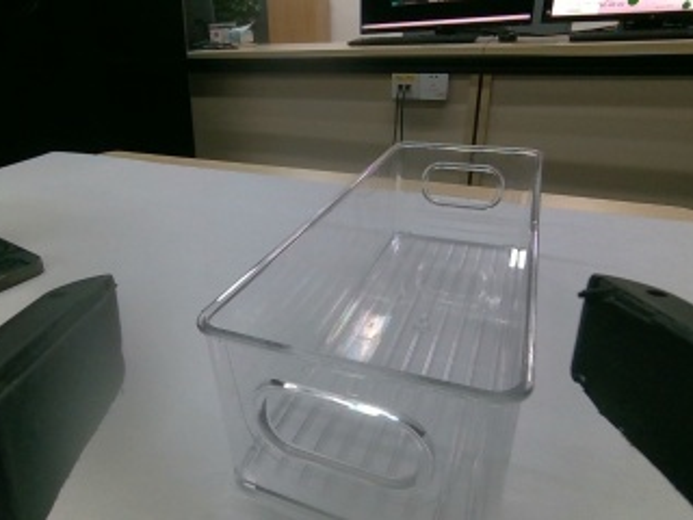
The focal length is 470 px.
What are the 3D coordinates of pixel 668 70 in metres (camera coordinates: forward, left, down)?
(1.229, -0.789, -0.468)

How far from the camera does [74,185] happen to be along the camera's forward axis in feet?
1.68

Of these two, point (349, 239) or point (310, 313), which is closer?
point (310, 313)

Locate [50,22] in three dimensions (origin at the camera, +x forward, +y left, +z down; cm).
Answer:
(107.7, 71.9, -57.9)

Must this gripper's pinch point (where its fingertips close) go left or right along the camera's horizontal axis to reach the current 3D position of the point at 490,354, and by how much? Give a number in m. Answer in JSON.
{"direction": "right", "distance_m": 0.075}

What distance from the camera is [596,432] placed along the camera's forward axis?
0.21 m

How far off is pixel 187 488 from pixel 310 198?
31.6 centimetres

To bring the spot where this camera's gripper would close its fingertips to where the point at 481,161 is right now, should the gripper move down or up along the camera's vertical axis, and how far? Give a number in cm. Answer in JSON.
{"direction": "up", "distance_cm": 7.5}

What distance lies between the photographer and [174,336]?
26.1cm

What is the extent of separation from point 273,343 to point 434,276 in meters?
0.20

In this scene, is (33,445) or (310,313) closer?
(33,445)

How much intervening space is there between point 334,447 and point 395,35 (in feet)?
6.15

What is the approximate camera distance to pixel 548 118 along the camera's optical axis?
4.654 ft

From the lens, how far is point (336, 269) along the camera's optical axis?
0.26 metres

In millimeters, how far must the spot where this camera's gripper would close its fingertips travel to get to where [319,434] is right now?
90

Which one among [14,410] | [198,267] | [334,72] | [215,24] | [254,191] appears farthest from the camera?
[215,24]

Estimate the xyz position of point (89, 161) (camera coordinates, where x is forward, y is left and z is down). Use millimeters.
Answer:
(592, 339, -130)

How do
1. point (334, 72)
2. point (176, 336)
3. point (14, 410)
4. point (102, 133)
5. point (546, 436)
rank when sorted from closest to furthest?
point (14, 410) → point (546, 436) → point (176, 336) → point (102, 133) → point (334, 72)

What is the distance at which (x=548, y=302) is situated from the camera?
0.29 m

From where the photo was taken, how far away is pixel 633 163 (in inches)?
55.22

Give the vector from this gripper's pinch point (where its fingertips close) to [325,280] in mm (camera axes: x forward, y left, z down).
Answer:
(135, 10, 4)

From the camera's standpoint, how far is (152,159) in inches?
27.74

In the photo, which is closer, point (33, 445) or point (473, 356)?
point (33, 445)

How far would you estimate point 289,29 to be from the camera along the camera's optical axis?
3.19m

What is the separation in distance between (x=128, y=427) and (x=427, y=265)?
0.21m

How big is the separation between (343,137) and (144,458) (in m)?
1.54

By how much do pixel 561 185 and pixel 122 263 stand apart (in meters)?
1.44
